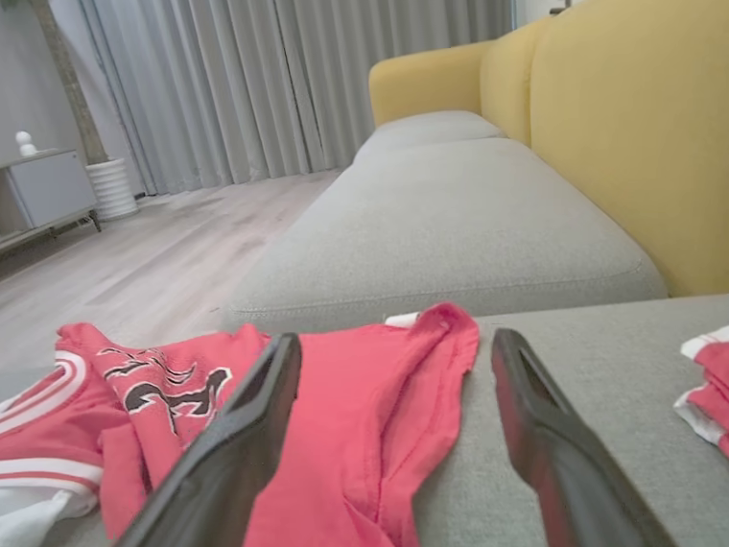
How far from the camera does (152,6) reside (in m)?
3.396

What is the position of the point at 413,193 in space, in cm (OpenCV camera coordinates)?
(8.8, -14.2, 85.2)

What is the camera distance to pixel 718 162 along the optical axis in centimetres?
48.2

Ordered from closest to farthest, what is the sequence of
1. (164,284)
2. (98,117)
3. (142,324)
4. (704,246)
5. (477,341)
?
(477,341), (704,246), (142,324), (164,284), (98,117)

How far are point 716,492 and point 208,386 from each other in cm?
26.9

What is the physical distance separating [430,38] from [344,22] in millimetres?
583

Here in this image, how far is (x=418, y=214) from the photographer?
71.2 centimetres

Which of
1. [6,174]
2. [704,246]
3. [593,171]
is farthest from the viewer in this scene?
[6,174]

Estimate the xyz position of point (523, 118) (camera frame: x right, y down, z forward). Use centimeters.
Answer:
(50.1, -48.8, 150.4)

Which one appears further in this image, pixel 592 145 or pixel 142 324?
pixel 142 324

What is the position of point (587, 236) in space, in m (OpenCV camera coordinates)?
(0.274, -0.046, 0.572)

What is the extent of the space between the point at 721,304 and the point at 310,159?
348.0 cm

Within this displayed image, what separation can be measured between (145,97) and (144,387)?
12.737 feet

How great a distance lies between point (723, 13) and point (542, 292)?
1.091ft

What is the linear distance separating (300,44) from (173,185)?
1446mm

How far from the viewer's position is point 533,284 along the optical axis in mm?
519

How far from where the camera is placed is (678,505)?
18.2cm

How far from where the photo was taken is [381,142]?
1859mm

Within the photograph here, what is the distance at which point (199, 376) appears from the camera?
31.0 centimetres

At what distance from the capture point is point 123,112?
366.4 cm

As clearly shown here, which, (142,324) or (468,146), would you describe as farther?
(142,324)

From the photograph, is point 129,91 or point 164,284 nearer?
point 164,284

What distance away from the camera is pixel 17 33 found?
289.1 centimetres
